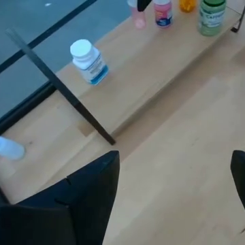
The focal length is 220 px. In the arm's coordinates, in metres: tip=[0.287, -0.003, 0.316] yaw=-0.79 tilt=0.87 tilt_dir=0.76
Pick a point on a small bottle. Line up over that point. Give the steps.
Small bottle: at (5, 148)
Going straight down, the gripper lands at: (156, 225)
Gap right in the picture ≈ -0.288 m
Gap up in the picture ≈ 0.128 m
Picture right, in the arm's axes = (cos(yaw), sin(yaw)) = (cos(-0.79), sin(-0.79)) = (0.704, -0.710)
Picture up, in the arm's axes = (-sin(yaw), cos(yaw)) = (0.710, 0.704)
Move = gap right × picture right + gap up × picture up = -0.288 × (0.704, -0.710) + 0.128 × (0.710, 0.704) = (-0.112, 0.295) m
Target = tip + move = (0.287, -0.003) + (-0.112, 0.295) = (0.175, 0.292) m
Length of the move = √((-0.112)² + 0.295²) = 0.316 m
Lined up already (within 0.02 m)? 0.316 ≥ 0.02, so no
